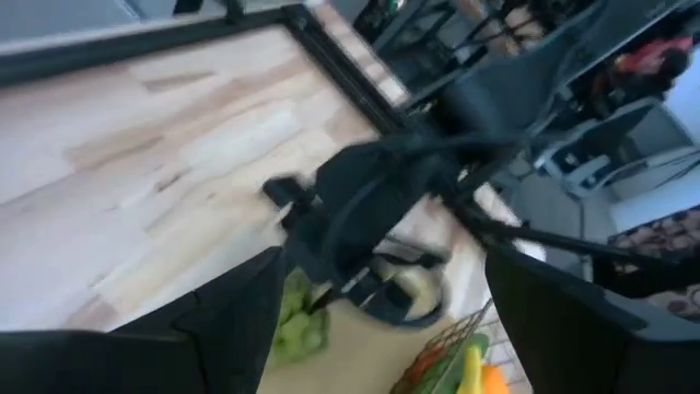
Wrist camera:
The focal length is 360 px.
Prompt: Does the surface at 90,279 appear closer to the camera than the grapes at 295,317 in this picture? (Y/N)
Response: Y

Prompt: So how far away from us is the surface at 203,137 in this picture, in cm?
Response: 42.0

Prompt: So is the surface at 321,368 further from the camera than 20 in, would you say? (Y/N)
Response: N

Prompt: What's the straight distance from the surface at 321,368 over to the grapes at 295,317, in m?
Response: 0.068

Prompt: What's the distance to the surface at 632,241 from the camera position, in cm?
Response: 284.9

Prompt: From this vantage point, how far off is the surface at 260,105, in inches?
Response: 19.7

